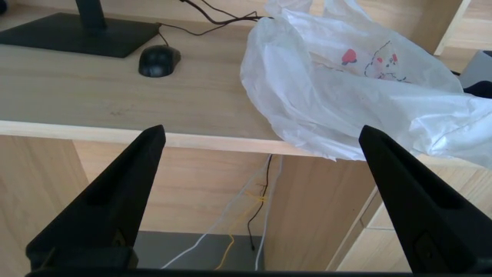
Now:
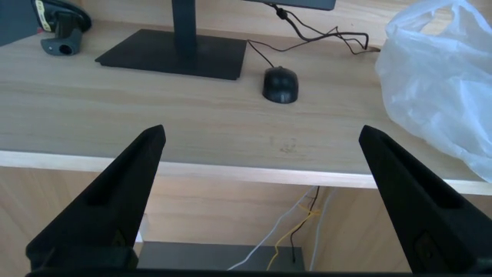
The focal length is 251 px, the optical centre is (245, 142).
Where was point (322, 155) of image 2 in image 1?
[149, 118]
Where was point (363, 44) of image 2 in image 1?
hidden
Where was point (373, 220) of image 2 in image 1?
[299, 203]
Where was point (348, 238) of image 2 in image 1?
[285, 222]
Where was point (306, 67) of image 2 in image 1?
[209, 48]
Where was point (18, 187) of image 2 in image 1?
out of view
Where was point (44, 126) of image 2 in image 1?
out of view
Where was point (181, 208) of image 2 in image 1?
hidden
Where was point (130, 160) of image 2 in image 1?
on the gripper
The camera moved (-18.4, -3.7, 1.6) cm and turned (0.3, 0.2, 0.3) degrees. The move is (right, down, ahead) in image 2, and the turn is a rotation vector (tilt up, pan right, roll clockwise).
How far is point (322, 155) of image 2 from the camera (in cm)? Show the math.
Match in image 1: (149, 118)
Lens distortion: small
Corrected for the turn = (149, 118) rotated by (-0.3, -0.2, -0.3) degrees = (148, 120)
Disparity in x = 148 - 322 = -174 px
Pixels from centre = 148 - 245 = -97 px
Depth = (focal length × move right - pixels from centre × move ahead) / disparity = (251 × (-18.4) - (-97) × 1.6) / (-174) = (-4618.4 - (-155.2)) / (-174) = -4463.2 / (-174) = 25.7 cm
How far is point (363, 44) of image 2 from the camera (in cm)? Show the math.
Match in image 1: hidden, so can't triangulate
Depth by eye ≈ 60.5 cm
